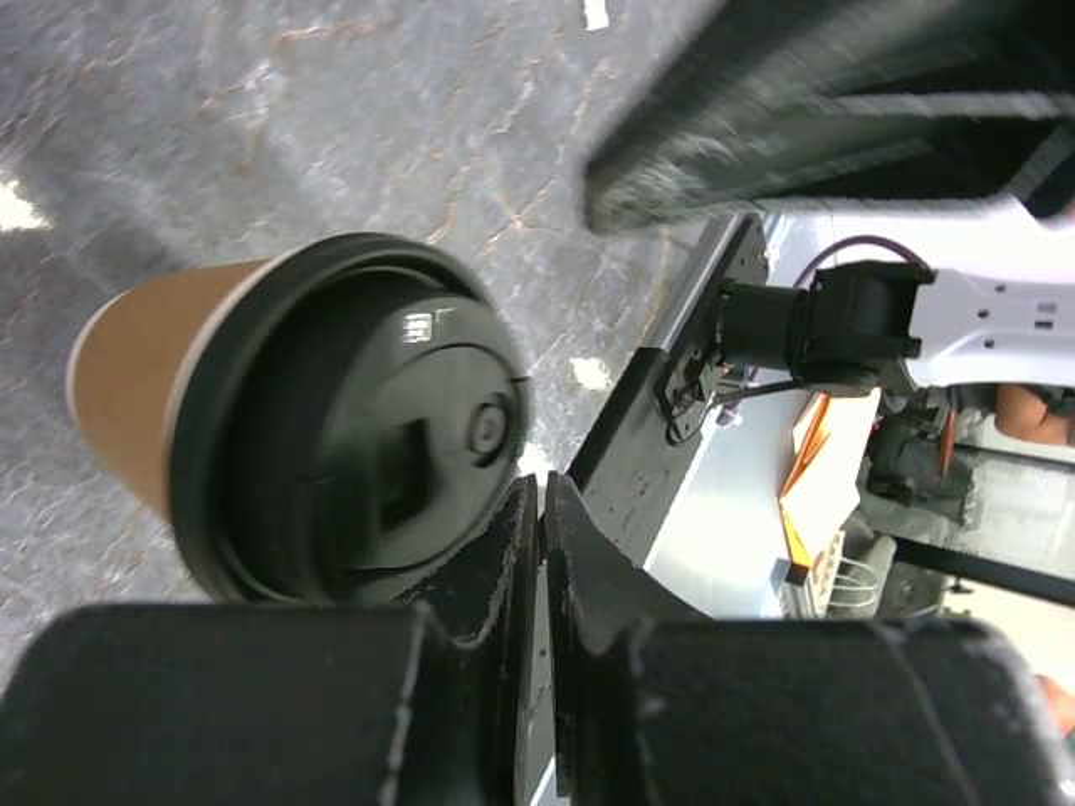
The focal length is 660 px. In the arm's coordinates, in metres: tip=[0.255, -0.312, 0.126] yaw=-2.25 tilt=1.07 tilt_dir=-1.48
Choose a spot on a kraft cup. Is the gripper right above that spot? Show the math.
Kraft cup: at (136, 353)
Going straight down, the gripper lands at: (256, 412)
Gap right in the image ~ -0.055 m
Gap up in the image ~ 0.031 m
Image right, in the arm's axes = (cos(yaw), sin(yaw)) = (cos(-2.25), sin(-2.25)) = (-0.628, -0.778)
Image up, in the arm's axes = (-sin(yaw), cos(yaw)) = (0.778, -0.628)
Move = gap right * image right + gap up * image up = -0.055 * (-0.628, -0.778) + 0.031 * (0.778, -0.628) = (0.059, 0.023) m
Goal = tip + move = (0.255, -0.312) + (0.059, 0.023) = (0.314, -0.289) m
Distance to move = sqrt(0.059**2 + 0.023**2) = 0.063 m
Lined up (within 0.02 m)? 0.063 >= 0.02, so no
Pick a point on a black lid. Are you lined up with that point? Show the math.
Black lid: at (353, 423)
Going straight down, the gripper lands at: (256, 412)
Gap right in the image ~ -0.042 m (measured parallel to the ground, though from here the point appears right of the landing spot)
Gap up in the image ~ 0.022 m
Image right, in the arm's axes = (cos(yaw), sin(yaw)) = (cos(-2.25), sin(-2.25)) = (-0.628, -0.778)
Image up, in the arm's axes = (-sin(yaw), cos(yaw)) = (0.778, -0.628)
Move = gap right * image right + gap up * image up = -0.042 * (-0.628, -0.778) + 0.022 * (0.778, -0.628) = (0.043, 0.019) m
Goal = tip + move = (0.255, -0.312) + (0.043, 0.019) = (0.298, -0.293) m
Distance to move = sqrt(0.043**2 + 0.019**2) = 0.047 m
Lined up (within 0.02 m)? 0.047 >= 0.02, so no
